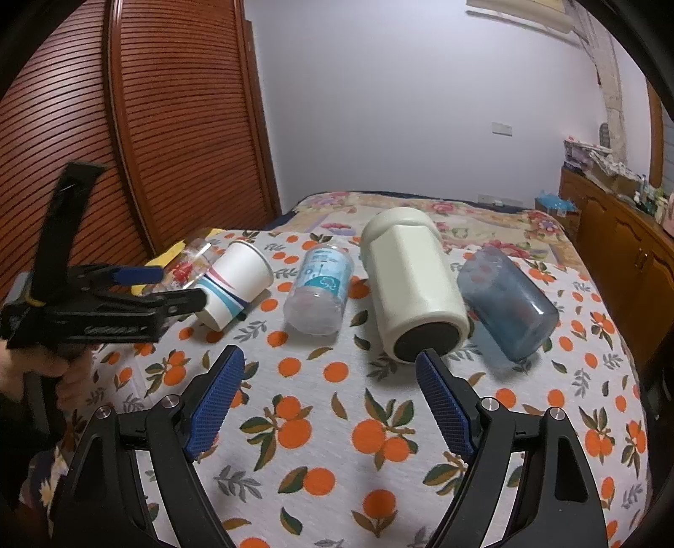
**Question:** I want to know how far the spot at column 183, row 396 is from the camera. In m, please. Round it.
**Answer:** ~0.08 metres

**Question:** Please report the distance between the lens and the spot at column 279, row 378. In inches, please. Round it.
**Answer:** ~8 inches

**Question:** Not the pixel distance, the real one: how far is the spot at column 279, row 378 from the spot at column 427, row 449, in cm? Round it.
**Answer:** ~13 centimetres

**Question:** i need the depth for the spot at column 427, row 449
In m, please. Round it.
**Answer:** ~0.14 metres

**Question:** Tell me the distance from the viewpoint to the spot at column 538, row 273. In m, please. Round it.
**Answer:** ~0.28 metres

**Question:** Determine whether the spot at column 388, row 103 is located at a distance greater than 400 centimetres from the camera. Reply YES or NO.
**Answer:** NO

